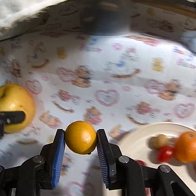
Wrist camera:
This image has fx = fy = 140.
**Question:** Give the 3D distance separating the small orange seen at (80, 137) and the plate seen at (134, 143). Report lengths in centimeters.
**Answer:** 11.5 centimeters

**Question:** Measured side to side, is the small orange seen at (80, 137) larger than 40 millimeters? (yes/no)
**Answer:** no

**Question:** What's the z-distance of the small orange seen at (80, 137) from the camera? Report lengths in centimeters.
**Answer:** 10.6 centimeters

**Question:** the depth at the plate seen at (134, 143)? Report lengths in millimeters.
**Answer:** 182 millimeters

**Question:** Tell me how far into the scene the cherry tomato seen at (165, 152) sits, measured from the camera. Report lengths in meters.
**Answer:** 0.151 meters

